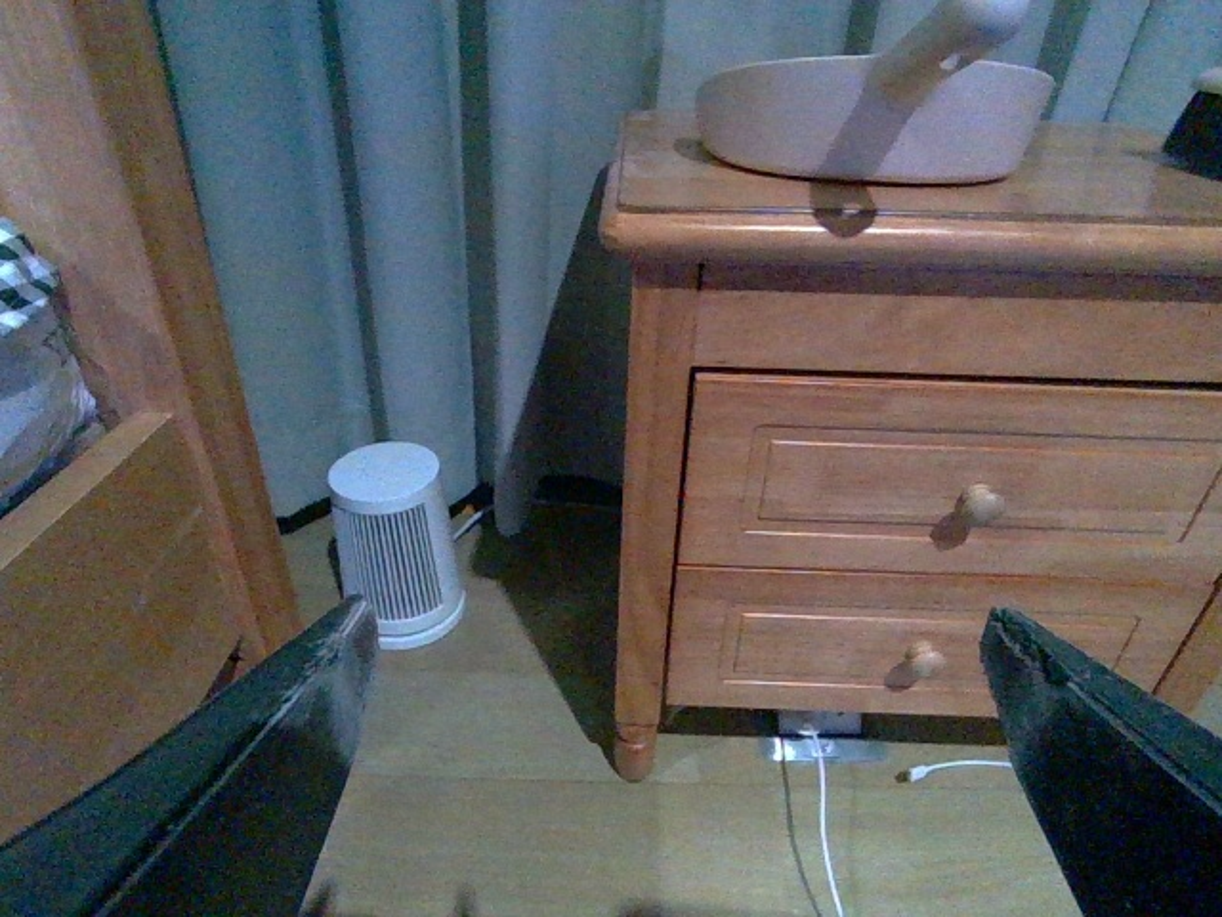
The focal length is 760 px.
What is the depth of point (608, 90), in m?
0.740
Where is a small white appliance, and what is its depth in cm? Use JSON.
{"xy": [388, 505], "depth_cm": 73.3}
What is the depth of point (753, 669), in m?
0.590
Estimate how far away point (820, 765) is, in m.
0.694
